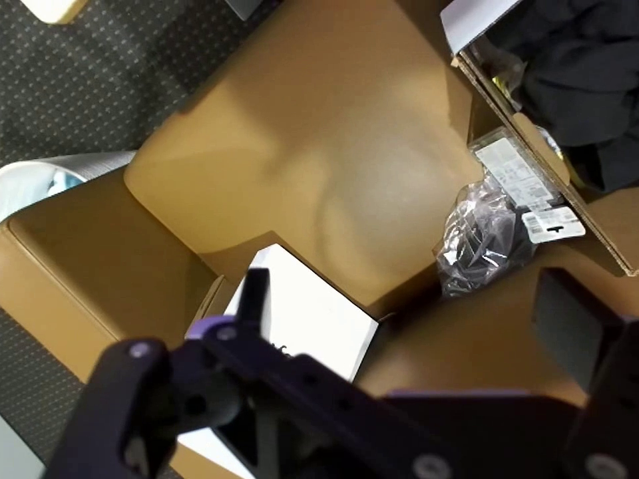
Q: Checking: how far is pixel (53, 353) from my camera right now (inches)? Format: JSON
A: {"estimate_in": 25.3}
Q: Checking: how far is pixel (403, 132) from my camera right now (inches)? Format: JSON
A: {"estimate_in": 28.0}
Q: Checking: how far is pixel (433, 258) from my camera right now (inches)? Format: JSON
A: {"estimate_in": 30.6}
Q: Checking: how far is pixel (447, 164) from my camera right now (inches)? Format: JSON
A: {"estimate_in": 28.3}
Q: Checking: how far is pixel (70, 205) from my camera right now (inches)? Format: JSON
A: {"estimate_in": 27.3}
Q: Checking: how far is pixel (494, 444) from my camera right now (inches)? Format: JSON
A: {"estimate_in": 3.3}
